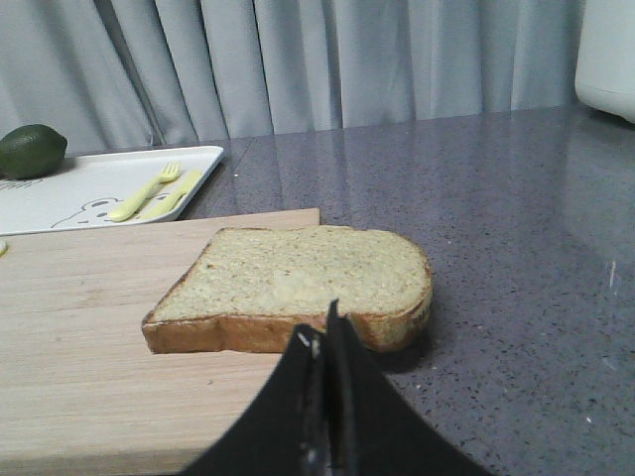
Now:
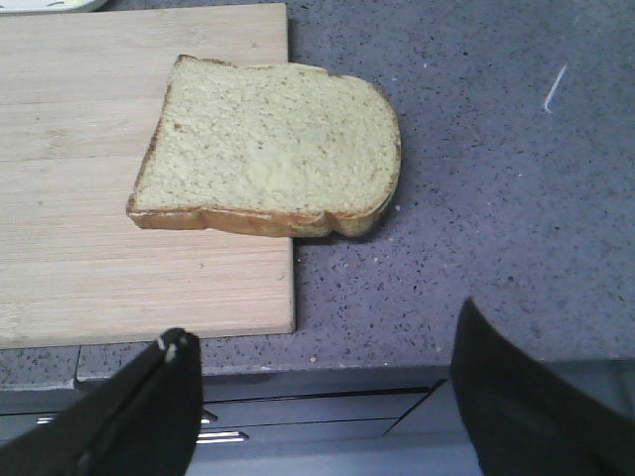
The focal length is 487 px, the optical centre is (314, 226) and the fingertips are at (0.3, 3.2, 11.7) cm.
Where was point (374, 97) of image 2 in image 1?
[399, 240]
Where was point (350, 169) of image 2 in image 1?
[378, 284]
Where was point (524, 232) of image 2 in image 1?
[594, 357]
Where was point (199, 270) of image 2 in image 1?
[208, 386]
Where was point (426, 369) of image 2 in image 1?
out of view
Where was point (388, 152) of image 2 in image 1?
[417, 273]
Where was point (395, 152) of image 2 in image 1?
[424, 272]
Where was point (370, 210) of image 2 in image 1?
[402, 312]
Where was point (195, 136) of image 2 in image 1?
[225, 270]
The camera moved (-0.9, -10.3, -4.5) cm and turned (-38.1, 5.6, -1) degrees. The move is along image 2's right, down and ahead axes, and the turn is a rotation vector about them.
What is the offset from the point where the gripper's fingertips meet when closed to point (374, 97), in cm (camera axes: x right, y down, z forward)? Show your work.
In image 1: (399, 240)
Lens distortion: small
Corrected for the turn = (399, 240) rotated by (38.1, -5.6, 1) degrees = (366, -130)
Parallax in y = -130 - 97 = -227 px
Pixels from centre = -130 - 226 = -356 px
Depth = (focal length · move down - pixels from centre · move ahead) / parallax = (487 · (-10.3) - (-356) · (-4.5)) / (-227) = (-5016.1 - 1602) / (-227) = -6618.1 / (-227) = 29.2 cm
Right of the camera = (x - centre x) · depth / focal length = (374 - 314) · 29.2 / 487 = 3.6 cm
Down from the camera = (y - centre y) · depth / focal length = (97 - 226) · 29.2 / 487 = -7.7 cm
From the fingertips = (right, down, depth) - fingertips = (3.6, -7.7, 29.2) - (0.3, 3.2, 11.7) = (3.3, -10.9, 17.5) cm
Is that point where the fingertips would close? no
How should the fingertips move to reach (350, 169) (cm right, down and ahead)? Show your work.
In image 1: (378, 284)
Lens distortion: small
Corrected for the turn = (378, 284) rotated by (38.1, -5.6, 1) degrees = (337, -68)
Parallax in y = -68 - 169 = -237 px
Pixels from centre = -68 - 226 = -294 px
Depth = (focal length · move down - pixels from centre · move ahead) / parallax = (487 · (-10.3) - (-294) · (-4.5)) / (-237) = (-5016.1 - 1323) / (-237) = -6339.1 / (-237) = 26.7 cm
Right of the camera = (x - centre x) · depth / focal length = (350 - 314) · 26.7 / 487 = 2.0 cm
Down from the camera = (y - centre y) · depth / focal length = (169 - 226) · 26.7 / 487 = -3.1 cm
From the fingertips = (right, down, depth) - fingertips = (2.0, -3.1, 26.7) - (0.3, 3.2, 11.7) = (1.7, -6.3, 15.0) cm
Is that point where the fingertips would close? no
